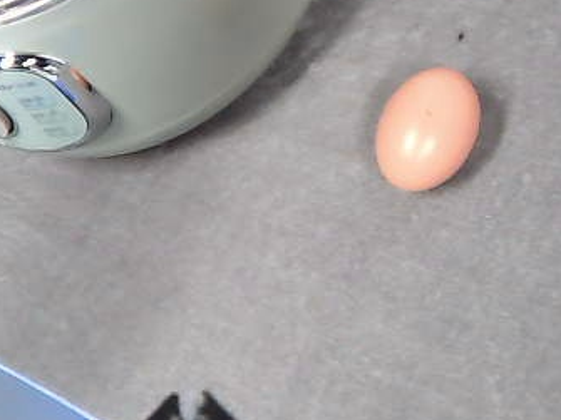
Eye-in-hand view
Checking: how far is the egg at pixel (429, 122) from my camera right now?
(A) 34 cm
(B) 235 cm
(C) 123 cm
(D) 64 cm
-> (A) 34 cm
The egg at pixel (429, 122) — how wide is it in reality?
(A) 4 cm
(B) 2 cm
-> (A) 4 cm
